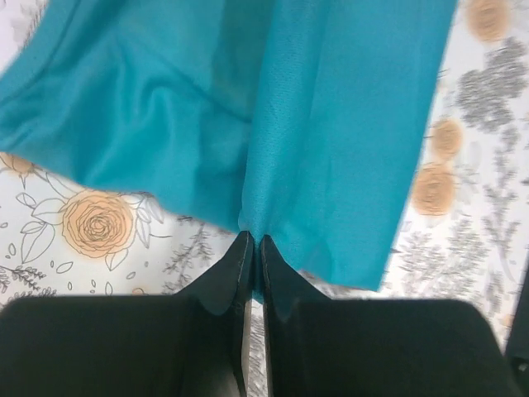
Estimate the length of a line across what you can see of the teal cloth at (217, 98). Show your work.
Real span ≈ 24.8 cm
Endpoints: (23, 51), (419, 147)
Span in the image = √((419 - 23)² + (147 - 51)²) = 407 px
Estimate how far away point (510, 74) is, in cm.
26.2
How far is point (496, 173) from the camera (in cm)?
26.3
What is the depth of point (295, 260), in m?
0.19
